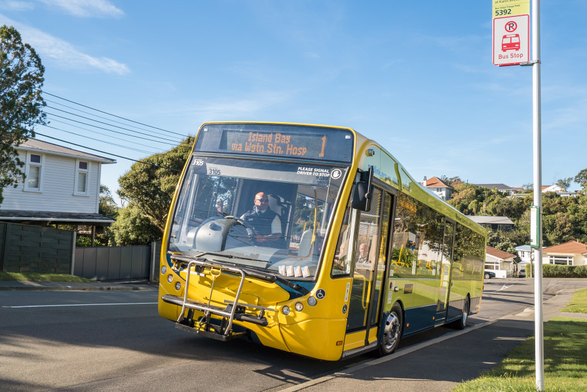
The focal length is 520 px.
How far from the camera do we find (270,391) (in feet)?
19.6

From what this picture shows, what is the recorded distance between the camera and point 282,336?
6.45 meters

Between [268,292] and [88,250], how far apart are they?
20238 mm

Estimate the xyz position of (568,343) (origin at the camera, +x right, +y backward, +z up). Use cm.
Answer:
(563, -1051, -304)

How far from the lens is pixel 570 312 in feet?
71.9

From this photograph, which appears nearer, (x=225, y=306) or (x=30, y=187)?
(x=225, y=306)

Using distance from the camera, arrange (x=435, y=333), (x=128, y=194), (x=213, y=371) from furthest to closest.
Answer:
1. (x=128, y=194)
2. (x=435, y=333)
3. (x=213, y=371)

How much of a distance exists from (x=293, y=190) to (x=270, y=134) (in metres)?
0.99

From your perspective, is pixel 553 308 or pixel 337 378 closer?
pixel 337 378

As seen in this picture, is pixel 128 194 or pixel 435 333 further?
pixel 128 194

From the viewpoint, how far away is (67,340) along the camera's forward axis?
7607 mm

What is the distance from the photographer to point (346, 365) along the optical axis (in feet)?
25.4

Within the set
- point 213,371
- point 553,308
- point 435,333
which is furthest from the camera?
point 553,308

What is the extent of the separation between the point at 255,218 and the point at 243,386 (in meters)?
2.07

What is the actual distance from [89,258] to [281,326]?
66.6 feet

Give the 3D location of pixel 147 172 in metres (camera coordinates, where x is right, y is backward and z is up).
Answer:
(-8.80, -32.10, 1.43)

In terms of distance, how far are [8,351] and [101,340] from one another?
1364 millimetres

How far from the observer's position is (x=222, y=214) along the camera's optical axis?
7.20m

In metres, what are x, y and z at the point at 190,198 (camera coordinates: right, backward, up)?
(-1.45, -7.54, -0.04)

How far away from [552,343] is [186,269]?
25.9 feet

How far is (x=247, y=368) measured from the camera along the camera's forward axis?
6836 millimetres

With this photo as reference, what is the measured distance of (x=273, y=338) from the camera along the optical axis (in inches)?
257

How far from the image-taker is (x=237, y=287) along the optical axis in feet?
21.8
